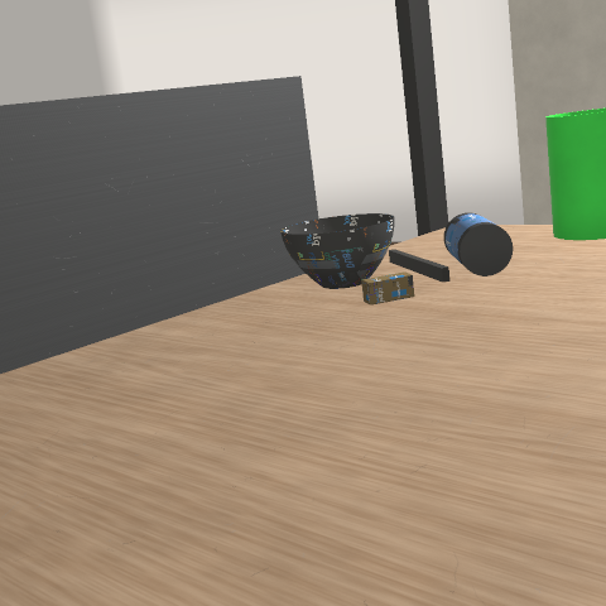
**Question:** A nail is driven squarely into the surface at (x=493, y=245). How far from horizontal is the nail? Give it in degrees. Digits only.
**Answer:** 0

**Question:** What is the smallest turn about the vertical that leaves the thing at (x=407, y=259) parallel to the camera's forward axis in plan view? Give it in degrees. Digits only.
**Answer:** 14

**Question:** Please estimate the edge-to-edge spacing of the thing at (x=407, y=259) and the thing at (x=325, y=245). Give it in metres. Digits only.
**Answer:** 0.038

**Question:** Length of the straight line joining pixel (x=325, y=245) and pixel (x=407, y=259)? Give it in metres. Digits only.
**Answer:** 0.152

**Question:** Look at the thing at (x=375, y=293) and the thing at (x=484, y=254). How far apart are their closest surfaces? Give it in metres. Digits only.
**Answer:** 0.078

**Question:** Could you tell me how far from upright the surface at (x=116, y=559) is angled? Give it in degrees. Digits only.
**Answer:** 90

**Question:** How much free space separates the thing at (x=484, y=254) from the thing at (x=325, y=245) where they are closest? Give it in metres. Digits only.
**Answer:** 0.070

